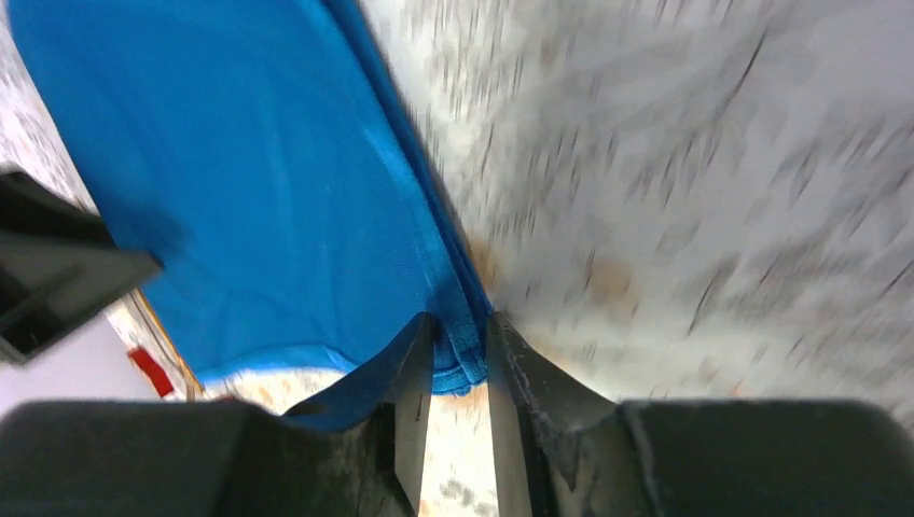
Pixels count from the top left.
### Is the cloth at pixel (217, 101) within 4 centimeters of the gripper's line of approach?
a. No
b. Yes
a

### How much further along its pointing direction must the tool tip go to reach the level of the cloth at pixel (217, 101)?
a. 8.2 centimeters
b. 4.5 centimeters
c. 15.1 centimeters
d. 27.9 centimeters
a

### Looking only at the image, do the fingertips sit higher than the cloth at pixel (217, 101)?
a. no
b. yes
a

